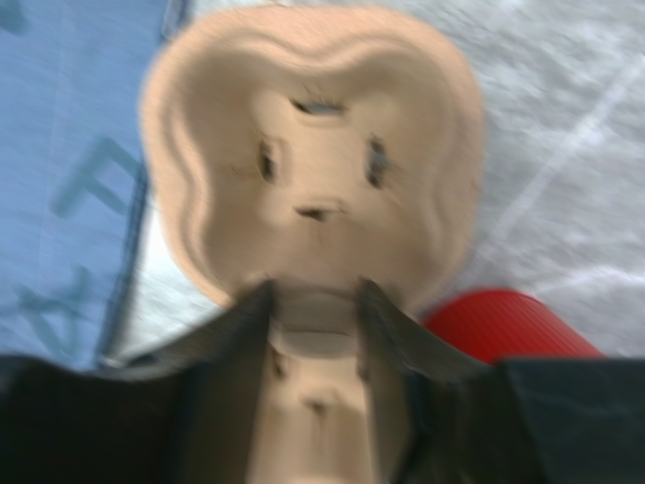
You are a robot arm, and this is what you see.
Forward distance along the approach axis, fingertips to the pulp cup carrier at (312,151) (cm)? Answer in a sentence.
Looking down the gripper's axis, the fingertips are behind the pulp cup carrier at (312,151) by 4.9 cm.
